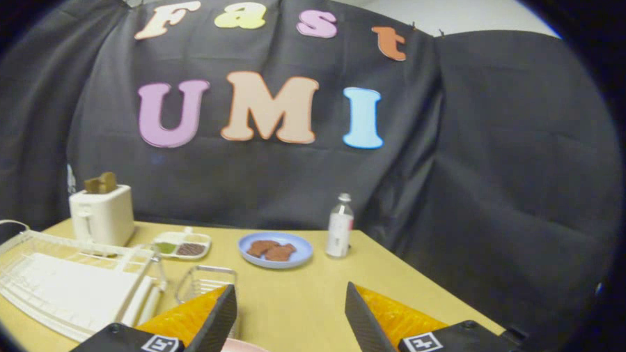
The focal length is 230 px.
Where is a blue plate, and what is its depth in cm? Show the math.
Location: (301, 256)
Edges: (239, 250), (312, 250)
Apparent size = 312 - 239 = 73 px
Actual size ≈ 19.7 cm
Distance from the camera = focal length · actual size / apparent size = 230 · 19.7 / 73 = 62.1 cm
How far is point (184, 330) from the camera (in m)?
0.078
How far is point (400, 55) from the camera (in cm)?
88.2
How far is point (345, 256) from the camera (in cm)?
60.5
